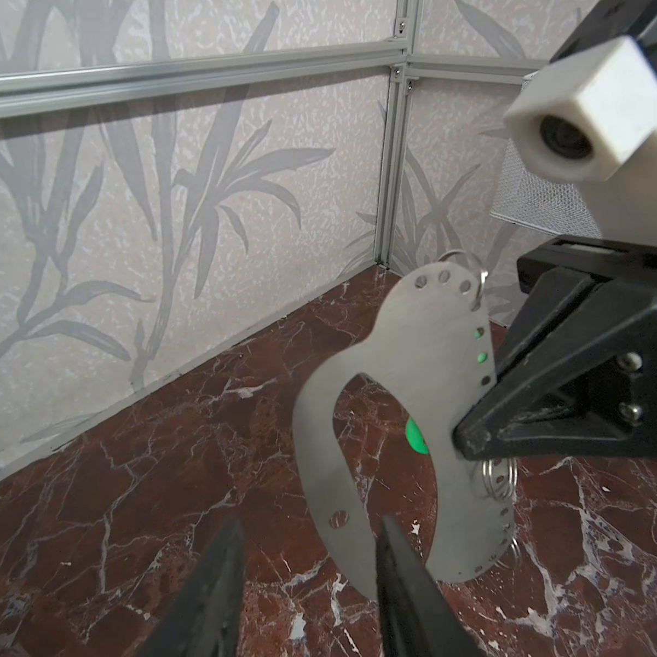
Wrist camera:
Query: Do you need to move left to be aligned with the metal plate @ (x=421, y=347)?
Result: no
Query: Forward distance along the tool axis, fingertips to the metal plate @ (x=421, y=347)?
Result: That'd be 4.9 centimeters.
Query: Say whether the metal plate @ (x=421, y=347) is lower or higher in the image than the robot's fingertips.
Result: The metal plate @ (x=421, y=347) is higher in the image.
